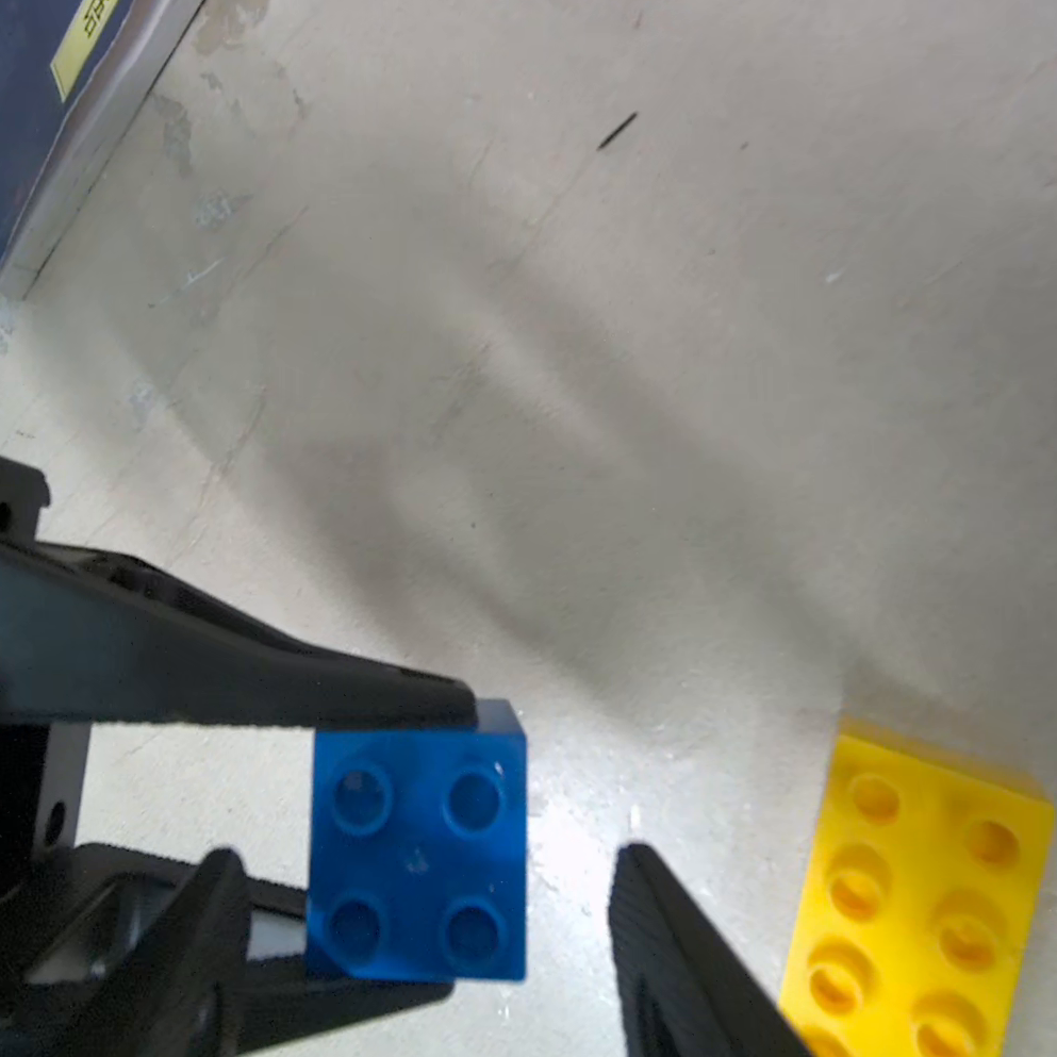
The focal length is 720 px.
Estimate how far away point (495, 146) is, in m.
0.199
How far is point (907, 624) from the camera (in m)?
0.143
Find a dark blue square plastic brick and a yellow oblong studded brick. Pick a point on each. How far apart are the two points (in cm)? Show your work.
Dark blue square plastic brick: pixel (415, 891), depth ≈ 10.4 cm
Yellow oblong studded brick: pixel (934, 829), depth ≈ 12.3 cm
Gap across the image ≈ 8.8 cm
Depth gap = 12.3 - 10.4 = 1.9 cm
Straight-line distance = sqrt(gap across the image^2 + depth gap^2) = sqrt(8.8^2 + 1.9^2) = 9.0 cm
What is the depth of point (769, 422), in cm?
15.8
